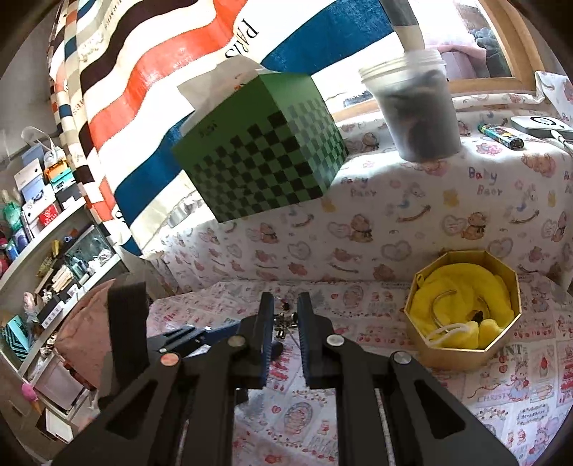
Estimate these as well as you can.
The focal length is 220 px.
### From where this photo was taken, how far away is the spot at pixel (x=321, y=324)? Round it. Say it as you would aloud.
nine centimetres

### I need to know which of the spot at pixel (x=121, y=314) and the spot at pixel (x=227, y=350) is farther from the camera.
the spot at pixel (x=121, y=314)

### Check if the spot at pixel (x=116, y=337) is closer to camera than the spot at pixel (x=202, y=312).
yep

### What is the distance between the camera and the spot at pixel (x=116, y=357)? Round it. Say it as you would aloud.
ten centimetres

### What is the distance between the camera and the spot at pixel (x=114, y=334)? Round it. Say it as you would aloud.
ten centimetres

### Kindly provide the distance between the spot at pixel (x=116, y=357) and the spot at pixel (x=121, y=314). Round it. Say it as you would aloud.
three centimetres

